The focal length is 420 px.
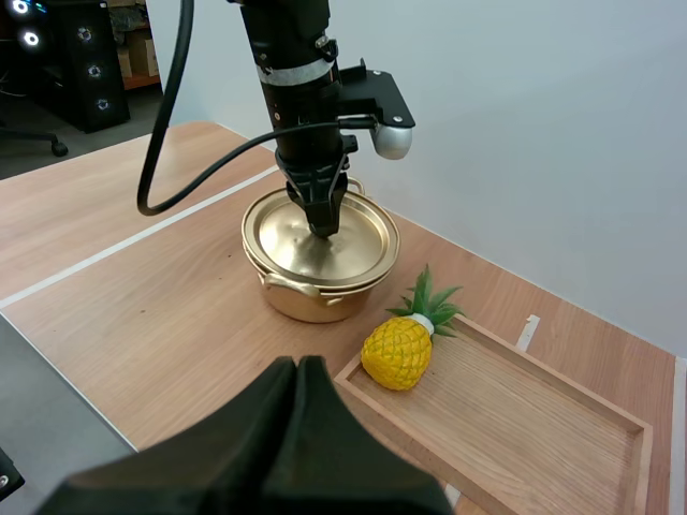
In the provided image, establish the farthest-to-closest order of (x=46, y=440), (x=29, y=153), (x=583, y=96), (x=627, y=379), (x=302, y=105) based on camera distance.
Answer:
(x=29, y=153) → (x=46, y=440) → (x=627, y=379) → (x=583, y=96) → (x=302, y=105)

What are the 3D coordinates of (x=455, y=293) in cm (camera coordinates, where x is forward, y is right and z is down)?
(52.2, 13.7, 4.0)

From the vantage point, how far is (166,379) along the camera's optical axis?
380mm

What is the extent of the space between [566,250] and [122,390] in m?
0.506

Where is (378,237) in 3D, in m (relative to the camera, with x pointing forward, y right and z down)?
(0.466, 0.036, -0.027)

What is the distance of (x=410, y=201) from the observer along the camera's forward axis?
609 millimetres

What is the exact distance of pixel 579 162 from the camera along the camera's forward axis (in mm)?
451

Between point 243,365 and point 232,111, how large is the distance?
0.505 metres

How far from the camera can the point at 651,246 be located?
452 mm

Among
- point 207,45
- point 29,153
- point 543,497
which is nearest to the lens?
point 543,497

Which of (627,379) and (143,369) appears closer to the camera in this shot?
(143,369)

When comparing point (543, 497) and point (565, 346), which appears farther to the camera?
point (565, 346)

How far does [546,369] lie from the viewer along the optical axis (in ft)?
1.381

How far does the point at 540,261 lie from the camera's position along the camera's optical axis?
1.759 feet

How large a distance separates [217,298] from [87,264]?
0.157 m

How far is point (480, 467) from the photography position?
351mm

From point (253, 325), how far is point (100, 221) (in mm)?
262

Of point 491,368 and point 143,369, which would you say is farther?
point 491,368

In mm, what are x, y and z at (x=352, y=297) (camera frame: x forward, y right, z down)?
(425, 7, 37)

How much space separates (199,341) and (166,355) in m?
0.032

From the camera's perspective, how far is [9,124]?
198.3cm

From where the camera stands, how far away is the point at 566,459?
36.7 centimetres

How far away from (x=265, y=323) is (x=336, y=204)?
15.2cm
